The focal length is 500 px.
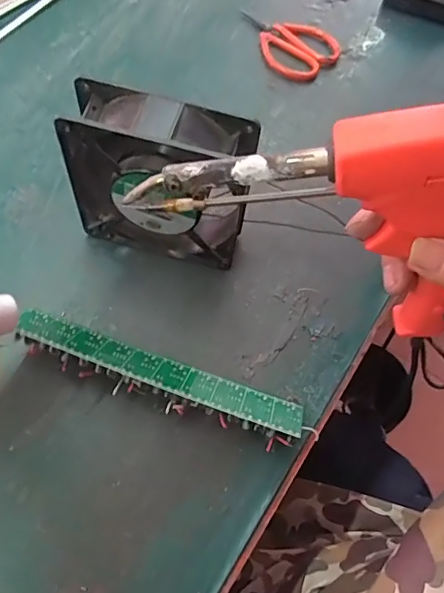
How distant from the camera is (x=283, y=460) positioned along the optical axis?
328 mm

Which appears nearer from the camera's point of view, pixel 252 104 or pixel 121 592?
pixel 121 592

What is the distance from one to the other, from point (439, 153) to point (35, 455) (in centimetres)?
28.6

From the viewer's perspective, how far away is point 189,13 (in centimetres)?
57.6

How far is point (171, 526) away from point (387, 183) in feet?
0.767

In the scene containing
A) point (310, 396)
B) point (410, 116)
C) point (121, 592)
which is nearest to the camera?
point (410, 116)

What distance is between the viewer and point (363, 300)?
42.7 centimetres

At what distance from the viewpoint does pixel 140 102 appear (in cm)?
32.1

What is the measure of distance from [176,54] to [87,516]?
44.2 cm

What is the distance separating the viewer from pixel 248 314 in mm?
389

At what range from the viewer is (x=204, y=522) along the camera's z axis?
309 millimetres

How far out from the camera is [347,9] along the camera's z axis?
590 millimetres

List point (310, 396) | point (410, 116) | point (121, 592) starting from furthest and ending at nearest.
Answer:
point (310, 396), point (121, 592), point (410, 116)

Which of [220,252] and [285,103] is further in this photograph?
[285,103]

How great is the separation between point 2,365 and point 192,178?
0.186m

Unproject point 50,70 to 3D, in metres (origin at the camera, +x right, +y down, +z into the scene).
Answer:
(-0.163, -0.210, 0.502)

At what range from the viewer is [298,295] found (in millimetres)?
398

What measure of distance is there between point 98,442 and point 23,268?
0.150 meters

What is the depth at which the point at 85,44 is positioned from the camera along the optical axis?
1.733 feet

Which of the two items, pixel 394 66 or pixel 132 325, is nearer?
pixel 132 325

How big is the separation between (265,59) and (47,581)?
0.490 meters

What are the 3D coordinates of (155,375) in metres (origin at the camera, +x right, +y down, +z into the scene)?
(-0.044, 0.053, 0.325)

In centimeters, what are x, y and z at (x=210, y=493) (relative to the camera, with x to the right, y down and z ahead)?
(-0.8, 12.9, 31.8)
